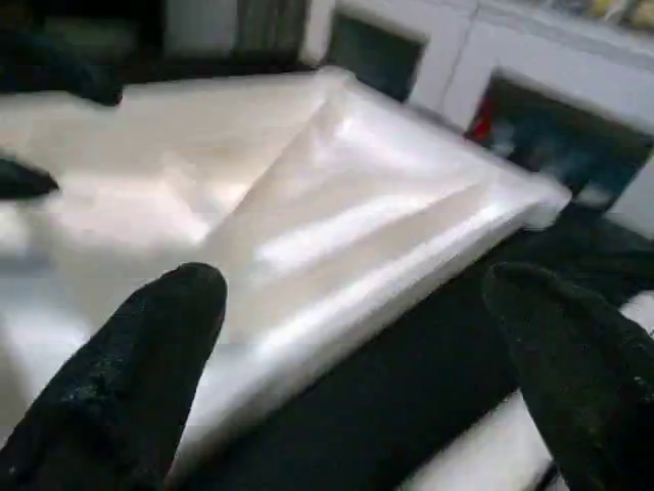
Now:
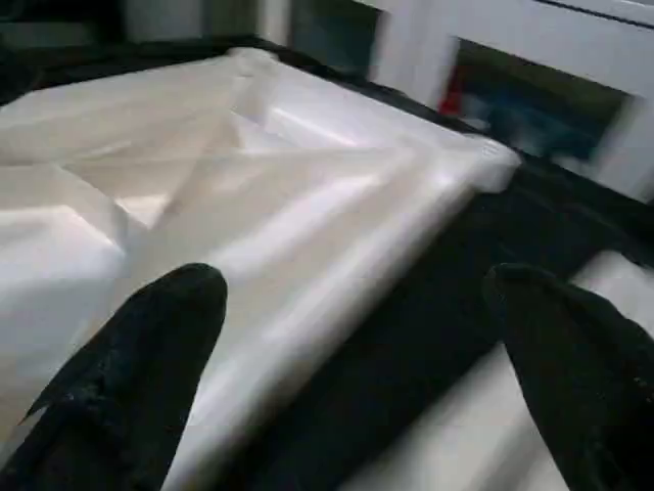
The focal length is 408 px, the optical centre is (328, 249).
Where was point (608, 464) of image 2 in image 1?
on the gripper
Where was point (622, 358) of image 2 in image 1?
on the gripper
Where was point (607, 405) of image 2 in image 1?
on the gripper
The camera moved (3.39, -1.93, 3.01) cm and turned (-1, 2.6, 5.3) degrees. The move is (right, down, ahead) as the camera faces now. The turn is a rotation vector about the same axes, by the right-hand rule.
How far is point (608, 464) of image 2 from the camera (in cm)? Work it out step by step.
In image 1: it moves with the camera, so can't triangulate
Depth ≈ 6.9 cm
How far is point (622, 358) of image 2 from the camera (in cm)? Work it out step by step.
In image 1: it moves with the camera, so can't triangulate
Depth ≈ 7.0 cm
